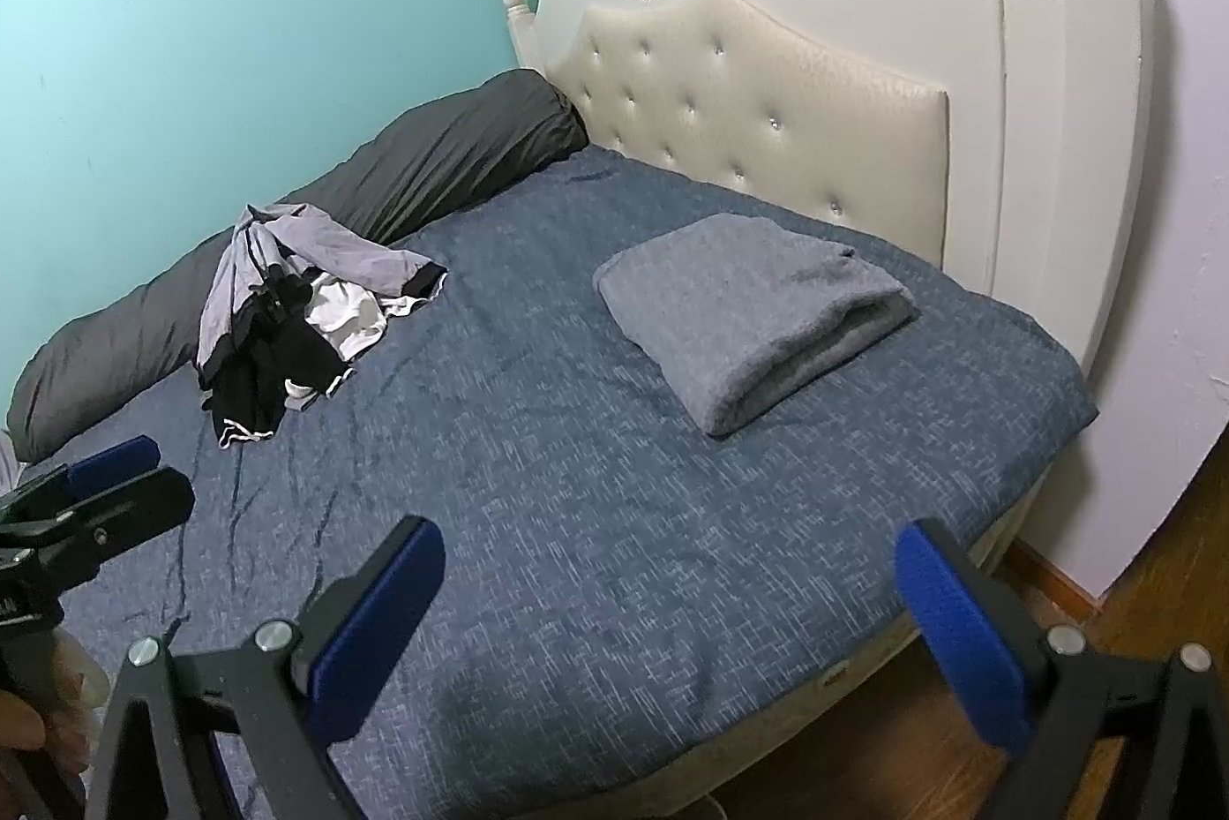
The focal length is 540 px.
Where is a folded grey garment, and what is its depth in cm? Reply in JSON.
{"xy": [750, 321], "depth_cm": 45.9}
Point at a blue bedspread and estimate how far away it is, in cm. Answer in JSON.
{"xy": [565, 538], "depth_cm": 40.2}
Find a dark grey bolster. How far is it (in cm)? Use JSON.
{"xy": [425, 158], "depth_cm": 100.9}
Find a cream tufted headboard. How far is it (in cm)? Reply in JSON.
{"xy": [760, 86], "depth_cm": 62.9}
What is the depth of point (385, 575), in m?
0.075
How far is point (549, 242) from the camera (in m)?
0.864
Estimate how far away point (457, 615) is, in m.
0.361
